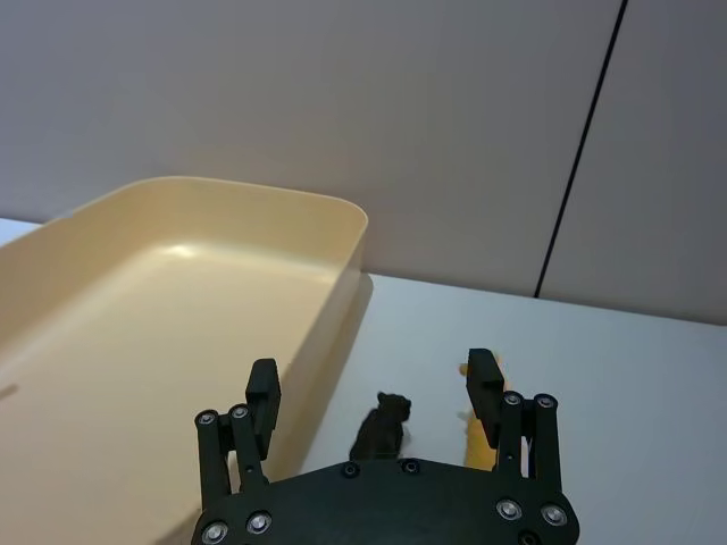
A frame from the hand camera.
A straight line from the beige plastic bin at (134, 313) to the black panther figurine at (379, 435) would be 9.6 inches long.
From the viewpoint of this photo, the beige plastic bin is 15.5 inches away.
